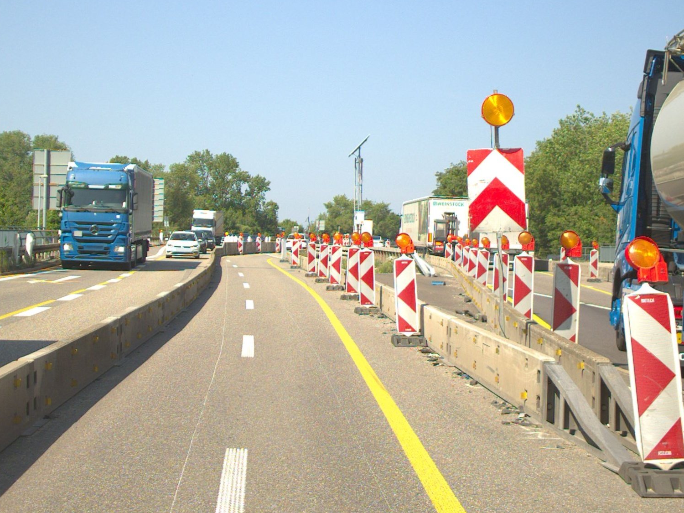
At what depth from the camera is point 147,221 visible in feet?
190

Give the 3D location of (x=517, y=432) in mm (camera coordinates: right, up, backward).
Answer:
(1365, -1357, -12181)

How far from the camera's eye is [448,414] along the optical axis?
43.8 feet

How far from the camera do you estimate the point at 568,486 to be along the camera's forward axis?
31.5 feet

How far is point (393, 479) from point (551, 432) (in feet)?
8.61

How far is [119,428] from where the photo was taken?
12111 millimetres

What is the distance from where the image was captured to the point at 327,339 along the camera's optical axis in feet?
73.5

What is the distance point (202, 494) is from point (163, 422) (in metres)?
3.56

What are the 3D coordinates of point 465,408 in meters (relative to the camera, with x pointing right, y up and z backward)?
(1.09, -1.34, -13.82)

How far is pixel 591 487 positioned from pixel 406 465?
135 centimetres

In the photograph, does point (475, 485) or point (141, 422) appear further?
point (141, 422)

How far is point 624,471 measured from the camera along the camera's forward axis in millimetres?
9979

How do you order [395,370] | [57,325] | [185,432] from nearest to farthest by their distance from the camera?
[185,432] < [395,370] < [57,325]

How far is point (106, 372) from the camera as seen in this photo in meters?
15.1

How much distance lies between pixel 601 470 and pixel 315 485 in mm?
1986

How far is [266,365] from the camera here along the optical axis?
17912mm

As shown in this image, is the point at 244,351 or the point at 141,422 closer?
the point at 141,422

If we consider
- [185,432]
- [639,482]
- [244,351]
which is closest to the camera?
[639,482]

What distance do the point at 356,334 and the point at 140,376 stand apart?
763 centimetres

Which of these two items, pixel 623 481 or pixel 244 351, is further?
pixel 244 351

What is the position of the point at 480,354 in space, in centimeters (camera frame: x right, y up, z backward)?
(145, -101, -1631)

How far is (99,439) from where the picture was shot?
11.5 m

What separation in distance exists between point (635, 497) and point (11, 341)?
13.2 metres
